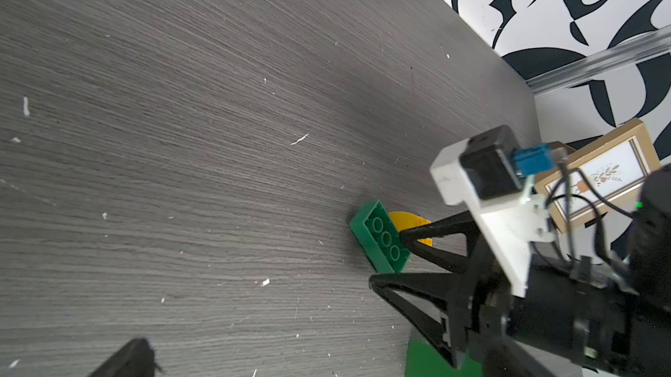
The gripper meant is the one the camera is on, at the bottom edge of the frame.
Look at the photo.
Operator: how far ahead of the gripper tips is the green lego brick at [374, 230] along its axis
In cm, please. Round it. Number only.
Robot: 19
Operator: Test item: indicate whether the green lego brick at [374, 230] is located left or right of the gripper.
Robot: right
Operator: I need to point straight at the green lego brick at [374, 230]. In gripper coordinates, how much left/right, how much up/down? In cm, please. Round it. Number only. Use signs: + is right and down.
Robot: (6, 10)
